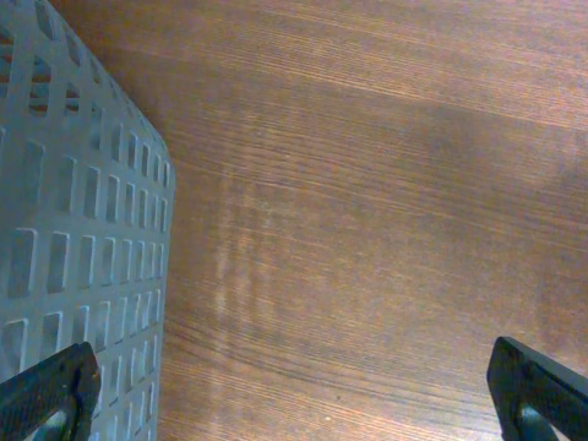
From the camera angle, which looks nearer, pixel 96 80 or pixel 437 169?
pixel 96 80

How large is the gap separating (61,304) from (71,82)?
105mm

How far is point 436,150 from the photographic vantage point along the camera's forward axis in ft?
1.185

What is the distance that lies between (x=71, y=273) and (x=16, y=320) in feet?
0.141

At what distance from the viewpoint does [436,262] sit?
0.350 metres

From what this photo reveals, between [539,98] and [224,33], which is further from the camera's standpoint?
[224,33]

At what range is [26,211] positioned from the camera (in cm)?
15.8

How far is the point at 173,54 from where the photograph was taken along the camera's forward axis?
400 mm

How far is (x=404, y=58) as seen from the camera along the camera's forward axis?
37.4cm

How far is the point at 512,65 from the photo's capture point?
0.362 m

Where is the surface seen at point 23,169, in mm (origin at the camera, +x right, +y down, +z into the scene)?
(-106, -20, 155)

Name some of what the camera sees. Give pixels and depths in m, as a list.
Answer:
- grey plastic crate [26, 245]: 0.158 m

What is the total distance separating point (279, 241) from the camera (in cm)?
36.7

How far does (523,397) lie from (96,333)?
0.213 m

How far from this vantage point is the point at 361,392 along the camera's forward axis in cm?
34.4

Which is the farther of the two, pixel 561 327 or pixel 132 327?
pixel 561 327

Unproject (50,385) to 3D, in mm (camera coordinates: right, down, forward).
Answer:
(-48, 33, 79)

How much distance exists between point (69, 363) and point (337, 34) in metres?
0.377
